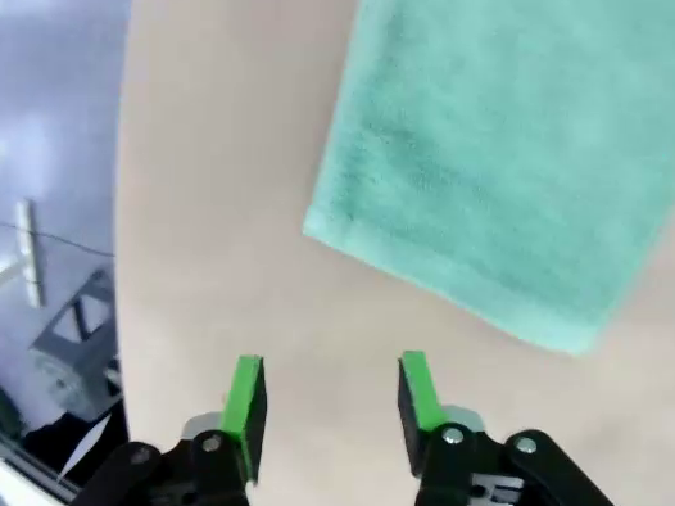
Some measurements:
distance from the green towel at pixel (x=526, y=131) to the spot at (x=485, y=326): 4.3 in.
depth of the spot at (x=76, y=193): 56.9 in.
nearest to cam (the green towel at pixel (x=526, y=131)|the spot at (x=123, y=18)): The green towel at pixel (x=526, y=131).
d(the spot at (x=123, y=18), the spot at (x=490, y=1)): 51.1 in.
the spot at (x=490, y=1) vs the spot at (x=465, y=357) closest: The spot at (x=490, y=1).
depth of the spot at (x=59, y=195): 57.9 in.
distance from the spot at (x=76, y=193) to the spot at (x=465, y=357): 61.6 in.
